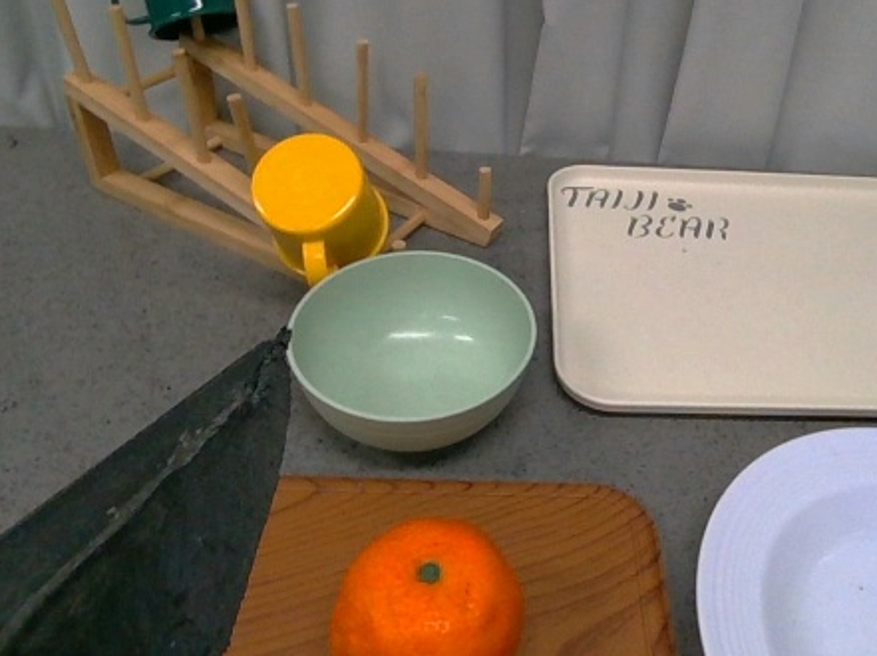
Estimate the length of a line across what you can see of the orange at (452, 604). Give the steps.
Physical span ≈ 7.1 cm
Endpoints: (335, 604), (524, 604)
Span in the image = 524 - 335 = 189 px
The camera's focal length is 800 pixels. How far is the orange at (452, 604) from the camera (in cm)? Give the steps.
Depth = focal length × physical span / span in the image = 800 × 7.1 / 189 = 30.1 cm
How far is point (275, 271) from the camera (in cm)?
56.8
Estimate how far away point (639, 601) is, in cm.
36.4
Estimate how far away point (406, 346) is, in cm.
48.7
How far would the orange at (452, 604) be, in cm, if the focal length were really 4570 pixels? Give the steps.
Depth = focal length × physical span / span in the image = 4570 × 7.1 / 189 = 171.7 cm
